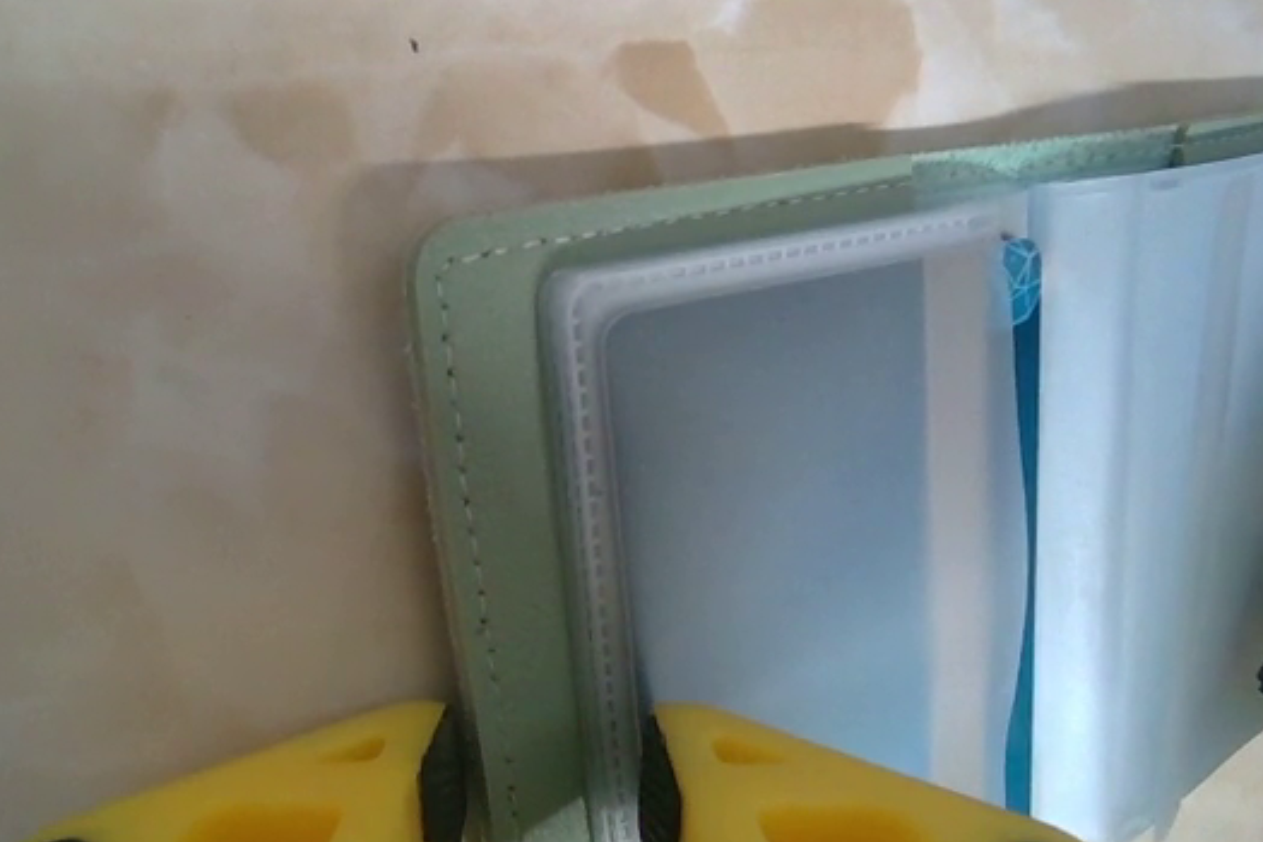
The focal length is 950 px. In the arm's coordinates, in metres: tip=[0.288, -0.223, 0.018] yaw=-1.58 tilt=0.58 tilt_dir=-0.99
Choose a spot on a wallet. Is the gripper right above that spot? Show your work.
Wallet: pixel (912, 463)
Going straight down, the gripper lands at: (550, 745)
Gap right in the image ≈ 0.043 m
Gap up in the image ≈ 0.025 m
Image right, in the arm's axes = (cos(yaw), sin(yaw)) = (cos(-1.58), sin(-1.58)) = (-0.009, -1.000)
Image up, in the arm's axes = (-sin(yaw), cos(yaw)) = (1.000, -0.009)
Move = gap right × image right + gap up × image up = 0.043 × (-0.009, -1.000) + 0.025 × (1.000, -0.009) = (0.025, -0.043) m
New position = tip + move = (0.288, -0.223) + (0.025, -0.043) = (0.313, -0.266) m
Length of the move = √(0.025² + (-0.043)²) = 0.050 m
Lined up (within 0.02 m)? 0.050 ≥ 0.02, so no
